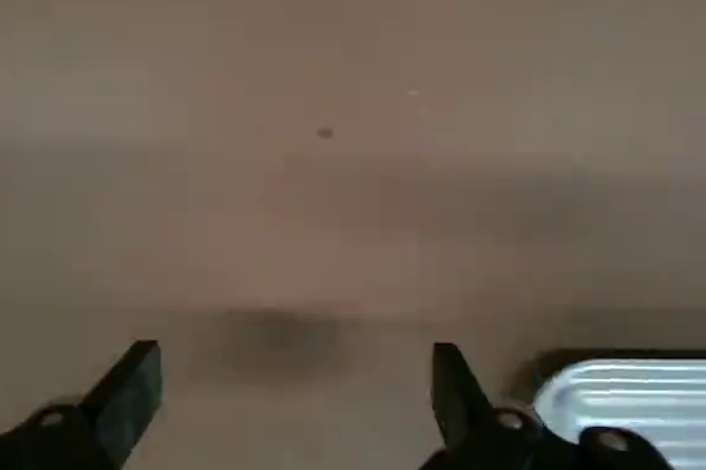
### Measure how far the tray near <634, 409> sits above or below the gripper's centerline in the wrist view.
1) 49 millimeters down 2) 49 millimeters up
1) 49 millimeters down

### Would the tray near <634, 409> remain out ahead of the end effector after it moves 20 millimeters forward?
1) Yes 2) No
1) Yes

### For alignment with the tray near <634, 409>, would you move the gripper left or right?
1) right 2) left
1) right

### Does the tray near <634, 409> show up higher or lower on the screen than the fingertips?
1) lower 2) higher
1) lower

